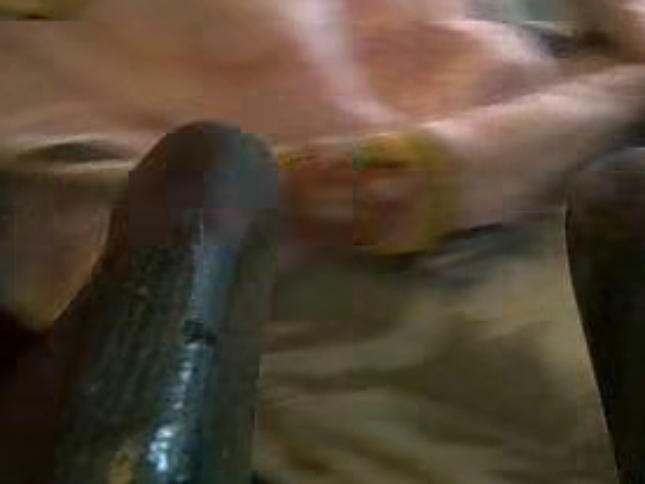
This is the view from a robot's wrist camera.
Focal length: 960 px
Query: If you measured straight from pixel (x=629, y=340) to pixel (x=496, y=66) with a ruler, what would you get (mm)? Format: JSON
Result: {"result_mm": 280}
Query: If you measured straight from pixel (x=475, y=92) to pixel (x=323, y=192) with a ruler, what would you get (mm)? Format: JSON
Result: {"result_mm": 71}
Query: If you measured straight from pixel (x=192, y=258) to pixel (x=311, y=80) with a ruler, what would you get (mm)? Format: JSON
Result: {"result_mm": 283}
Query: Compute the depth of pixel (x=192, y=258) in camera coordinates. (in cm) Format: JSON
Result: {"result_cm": 7.3}
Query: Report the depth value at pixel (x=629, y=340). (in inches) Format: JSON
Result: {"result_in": 3.4}
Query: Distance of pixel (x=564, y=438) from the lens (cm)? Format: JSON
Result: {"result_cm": 40.0}
